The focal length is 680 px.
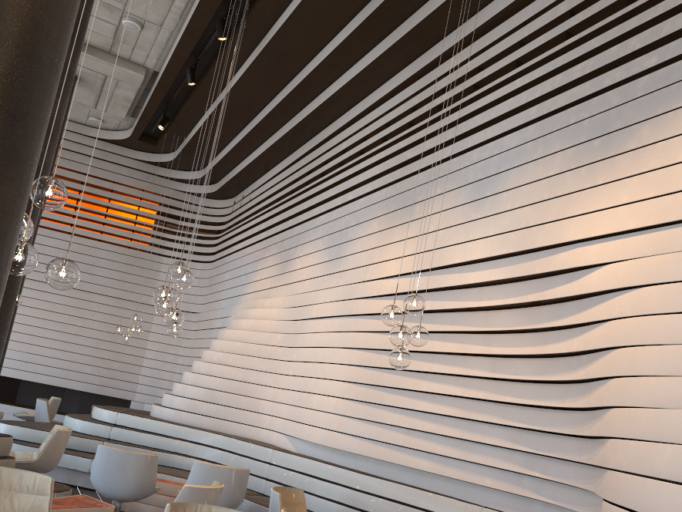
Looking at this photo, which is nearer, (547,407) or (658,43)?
(658,43)

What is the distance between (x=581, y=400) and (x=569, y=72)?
2416mm

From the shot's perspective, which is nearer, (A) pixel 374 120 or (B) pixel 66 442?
(B) pixel 66 442

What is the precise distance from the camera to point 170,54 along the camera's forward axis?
33.3 ft

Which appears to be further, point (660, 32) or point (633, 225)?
point (660, 32)

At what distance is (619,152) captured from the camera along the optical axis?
14.6 feet

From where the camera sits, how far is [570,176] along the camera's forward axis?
15.7 ft

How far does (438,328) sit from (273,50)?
15.3ft

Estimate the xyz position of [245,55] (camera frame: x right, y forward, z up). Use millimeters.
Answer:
(-1295, 9605, 2703)

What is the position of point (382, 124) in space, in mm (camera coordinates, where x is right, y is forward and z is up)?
(493, 8226, 1535)

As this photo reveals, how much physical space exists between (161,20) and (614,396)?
8.00m

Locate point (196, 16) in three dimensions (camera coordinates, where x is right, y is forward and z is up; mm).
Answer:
(-1801, 8917, 2971)

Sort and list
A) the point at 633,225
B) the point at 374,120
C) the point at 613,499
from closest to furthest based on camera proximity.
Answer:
the point at 613,499 < the point at 633,225 < the point at 374,120

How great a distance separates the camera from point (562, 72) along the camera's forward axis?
5.37 m

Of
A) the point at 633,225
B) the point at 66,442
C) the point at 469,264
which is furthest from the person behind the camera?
the point at 66,442

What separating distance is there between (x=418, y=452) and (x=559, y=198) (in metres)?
2.77

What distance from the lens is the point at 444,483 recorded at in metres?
6.07

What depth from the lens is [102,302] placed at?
45.4ft

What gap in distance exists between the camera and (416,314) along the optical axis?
509cm

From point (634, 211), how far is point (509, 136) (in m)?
1.65

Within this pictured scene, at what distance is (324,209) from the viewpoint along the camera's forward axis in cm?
892

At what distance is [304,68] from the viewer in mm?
9174

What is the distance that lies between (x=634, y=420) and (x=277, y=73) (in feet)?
23.7
